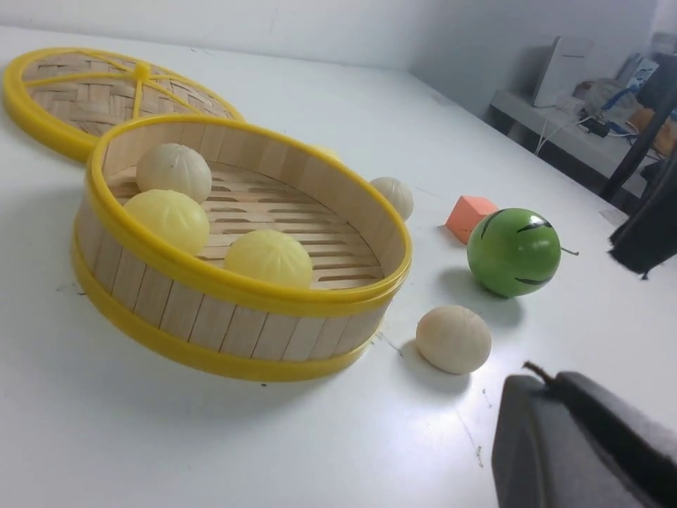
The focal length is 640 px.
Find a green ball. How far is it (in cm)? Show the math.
Position in the image: (513, 252)
Edges: (500, 209), (527, 293)
Apparent size = √((527 - 500)² + (293 - 209)²) = 88 px
Physical size ≈ 7.4 cm
Distance = focal length × physical size / apparent size = 640 × 7.4 / 88 = 53.8 cm
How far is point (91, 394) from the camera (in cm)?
32.2
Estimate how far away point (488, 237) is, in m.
0.533
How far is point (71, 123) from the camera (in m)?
0.508
